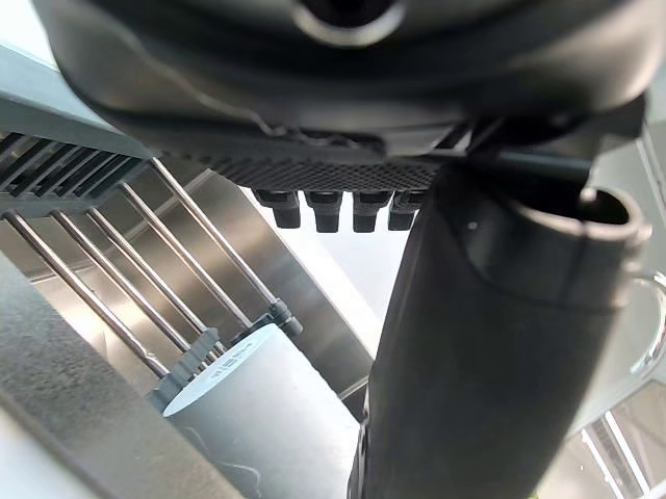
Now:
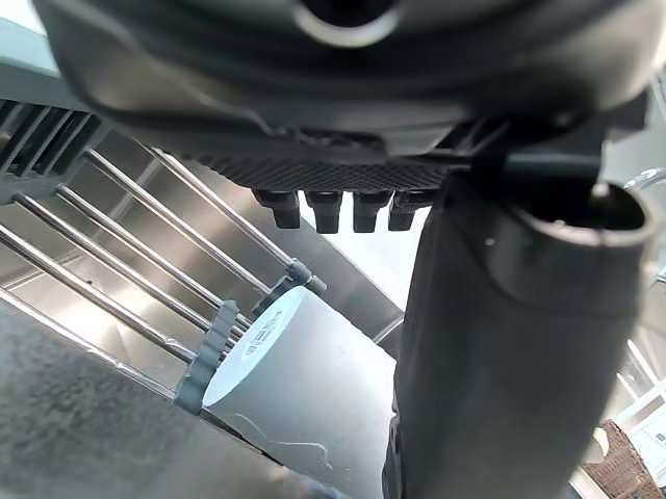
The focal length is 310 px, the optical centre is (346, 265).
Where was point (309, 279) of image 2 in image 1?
[288, 319]
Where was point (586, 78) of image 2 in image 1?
on the gripper
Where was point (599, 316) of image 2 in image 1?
on the gripper
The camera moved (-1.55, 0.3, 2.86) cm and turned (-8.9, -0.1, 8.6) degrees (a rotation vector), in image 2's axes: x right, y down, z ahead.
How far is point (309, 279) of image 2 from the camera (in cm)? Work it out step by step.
Same point in image 1: (288, 319)
Lens distortion: small
With the camera's turn undone = (288, 319) rotated by (8.9, 0.1, -8.6) degrees = (295, 278)
Shift in x = 295 - 309 = -14 px
Pixels from centre = 295 - 346 = -51 px
Depth = (focal length * move right - pixels from centre * move ahead) / shift = (310 * (-1.55) - (-51) * 2.86) / (-14) = (-480.5 - (-145.86)) / (-14) = -334.64 / (-14) = 23.9 cm
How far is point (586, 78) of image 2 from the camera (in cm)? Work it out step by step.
Same point in image 1: it moves with the camera, so can't triangulate
Estimated depth: about 4.1 cm
